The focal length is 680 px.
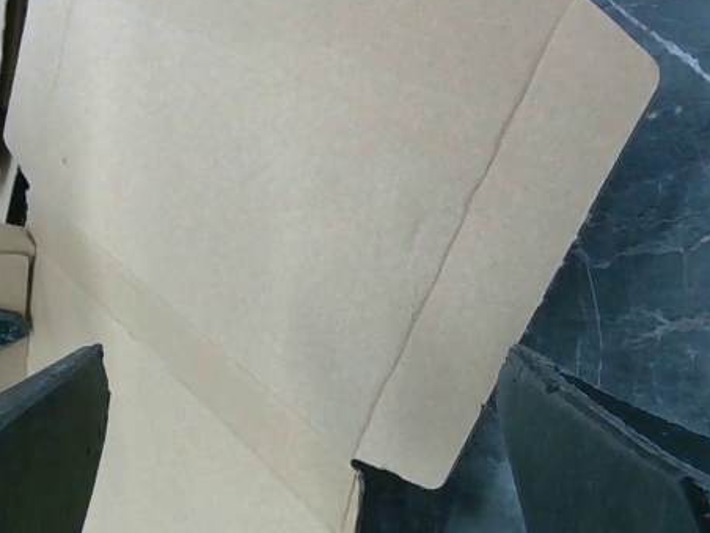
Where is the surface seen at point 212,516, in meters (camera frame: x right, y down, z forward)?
(-0.051, 0.089, 0.236)

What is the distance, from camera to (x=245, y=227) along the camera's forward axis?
8.32 inches

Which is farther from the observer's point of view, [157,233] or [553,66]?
[157,233]

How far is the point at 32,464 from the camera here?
0.10 meters

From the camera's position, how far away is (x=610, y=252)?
7.95 inches

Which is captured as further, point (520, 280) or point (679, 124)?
point (679, 124)

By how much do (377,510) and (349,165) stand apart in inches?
4.73

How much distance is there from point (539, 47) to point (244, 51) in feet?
0.30

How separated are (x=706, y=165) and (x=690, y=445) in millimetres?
121

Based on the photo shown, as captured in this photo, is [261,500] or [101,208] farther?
[101,208]

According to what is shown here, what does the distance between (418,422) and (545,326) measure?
5.8cm

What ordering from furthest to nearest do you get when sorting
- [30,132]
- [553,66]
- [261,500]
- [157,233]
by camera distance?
[30,132], [157,233], [261,500], [553,66]

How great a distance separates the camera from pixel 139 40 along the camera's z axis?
236 mm

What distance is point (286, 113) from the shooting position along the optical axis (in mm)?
199

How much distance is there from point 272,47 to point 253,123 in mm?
23

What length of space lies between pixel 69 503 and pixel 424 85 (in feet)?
0.41

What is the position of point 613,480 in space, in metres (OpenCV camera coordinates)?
(0.035, 0.029, 0.095)

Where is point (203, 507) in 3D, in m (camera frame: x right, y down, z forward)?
(-0.055, 0.087, 0.240)

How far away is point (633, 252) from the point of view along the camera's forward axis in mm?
197

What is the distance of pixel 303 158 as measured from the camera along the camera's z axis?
19.6 centimetres

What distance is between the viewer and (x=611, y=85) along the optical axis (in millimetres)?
146

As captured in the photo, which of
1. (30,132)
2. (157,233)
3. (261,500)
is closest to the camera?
(261,500)

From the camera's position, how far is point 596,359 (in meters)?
0.20
